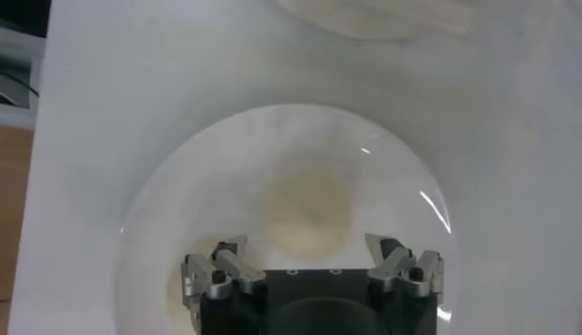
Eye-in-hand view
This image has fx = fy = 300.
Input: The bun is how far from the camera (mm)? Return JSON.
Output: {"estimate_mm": 281}
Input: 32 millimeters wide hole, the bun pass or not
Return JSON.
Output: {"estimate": false}
